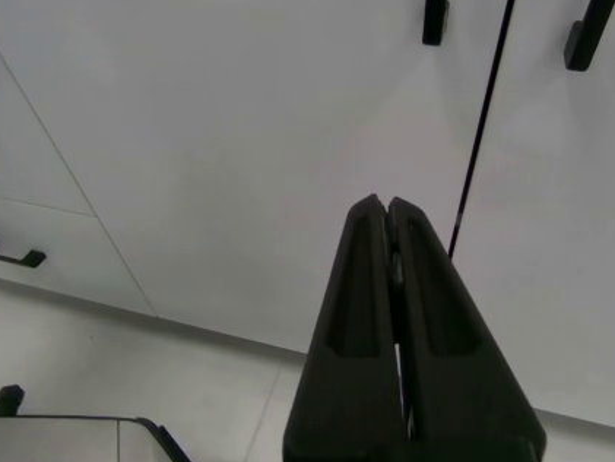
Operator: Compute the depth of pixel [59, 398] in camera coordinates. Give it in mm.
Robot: About 749 mm from the camera.
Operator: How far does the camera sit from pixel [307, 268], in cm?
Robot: The camera is 51.8 cm from pixel [307, 268].
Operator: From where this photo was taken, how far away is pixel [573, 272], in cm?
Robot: Depth: 39.8 cm.
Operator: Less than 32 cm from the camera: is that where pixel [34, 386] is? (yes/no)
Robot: No
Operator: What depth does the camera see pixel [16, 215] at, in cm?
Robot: It's about 63.7 cm away.
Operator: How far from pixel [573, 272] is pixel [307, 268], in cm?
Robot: 26.4 cm
